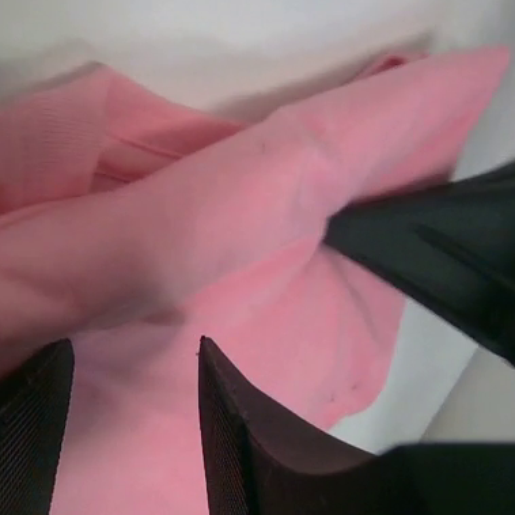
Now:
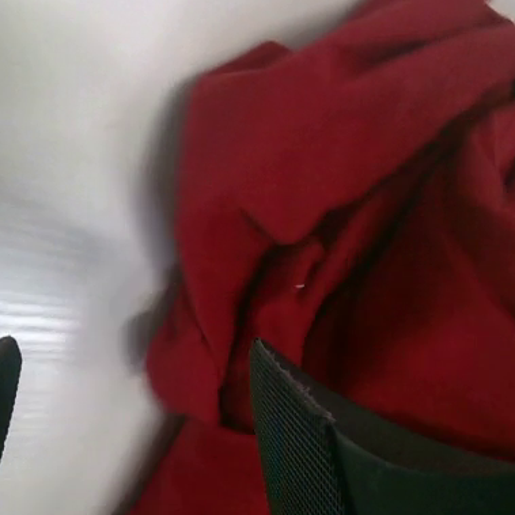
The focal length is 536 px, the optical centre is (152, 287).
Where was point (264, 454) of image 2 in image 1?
on the gripper
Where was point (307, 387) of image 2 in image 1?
on the gripper
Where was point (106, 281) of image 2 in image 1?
out of view
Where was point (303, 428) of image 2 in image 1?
on the gripper
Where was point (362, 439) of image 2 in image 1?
on the gripper
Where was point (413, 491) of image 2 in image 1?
on the gripper
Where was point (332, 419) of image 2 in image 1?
on the gripper
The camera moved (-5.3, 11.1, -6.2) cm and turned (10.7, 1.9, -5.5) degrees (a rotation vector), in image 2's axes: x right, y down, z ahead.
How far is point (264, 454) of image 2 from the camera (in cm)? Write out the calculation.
Match in image 1: it moves with the camera, so can't triangulate
Depth by eye ≈ 12.7 cm
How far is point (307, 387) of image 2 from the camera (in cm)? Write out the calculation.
Match in image 1: it moves with the camera, so can't triangulate
Depth by eye ≈ 10.7 cm
